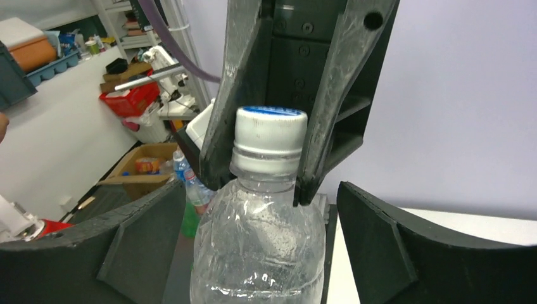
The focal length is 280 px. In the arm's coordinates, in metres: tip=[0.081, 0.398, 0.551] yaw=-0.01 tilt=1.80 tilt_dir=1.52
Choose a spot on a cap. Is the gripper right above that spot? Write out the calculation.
Cap: pixel (271, 126)
Where the gripper would land: (260, 185)
Offset right in the picture ≈ 0.013 m
Offset up in the picture ≈ -0.020 m (measured parallel to the ground, though from here the point appears above the landing spot)
Picture right, in the arm's axes = (cos(yaw), sin(yaw)) = (cos(-0.01), sin(-0.01)) = (1.000, -0.010)
Picture up, in the arm's axes = (-sin(yaw), cos(yaw)) = (0.010, 1.000)
Move = offset right * picture right + offset up * picture up = 0.013 * (1.000, -0.010) + (-0.020) * (0.010, 1.000) = (0.013, -0.020) m
Target = tip + move = (0.081, 0.398) + (0.013, -0.020) = (0.094, 0.378) m
Length of the move = sqrt(0.013^2 + (-0.020)^2) = 0.024 m
Lined up (within 0.02 m)? 0.024 >= 0.02, so no
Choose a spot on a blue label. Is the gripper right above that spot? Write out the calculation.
Blue label: pixel (265, 110)
Where the gripper would land: (260, 185)
Offset right in the picture ≈ 0.011 m
Offset up in the picture ≈ -0.009 m (measured parallel to the ground, though from here the point appears above the landing spot)
Picture right, in the arm's axes = (cos(yaw), sin(yaw)) = (cos(-0.01), sin(-0.01)) = (1.000, -0.010)
Picture up, in the arm's axes = (-sin(yaw), cos(yaw)) = (0.010, 1.000)
Move = offset right * picture right + offset up * picture up = 0.011 * (1.000, -0.010) + (-0.009) * (0.010, 1.000) = (0.011, -0.009) m
Target = tip + move = (0.081, 0.398) + (0.011, -0.009) = (0.092, 0.389) m
Length of the move = sqrt(0.011^2 + (-0.009)^2) = 0.014 m
Lined up (within 0.02 m)? 0.014 < 0.02, so yes
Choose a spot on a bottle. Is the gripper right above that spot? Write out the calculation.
Bottle: pixel (259, 243)
Where the gripper would land: (260, 185)
Offset right in the picture ≈ 0.002 m
Offset up in the picture ≈ -0.042 m
Picture right, in the arm's axes = (cos(yaw), sin(yaw)) = (cos(-0.01), sin(-0.01)) = (1.000, -0.010)
Picture up, in the arm's axes = (-sin(yaw), cos(yaw)) = (0.010, 1.000)
Move = offset right * picture right + offset up * picture up = 0.002 * (1.000, -0.010) + (-0.042) * (0.010, 1.000) = (0.002, -0.042) m
Target = tip + move = (0.081, 0.398) + (0.002, -0.042) = (0.083, 0.356) m
Length of the move = sqrt(0.002^2 + (-0.042)^2) = 0.042 m
Lined up (within 0.02 m)? 0.042 >= 0.02, so no
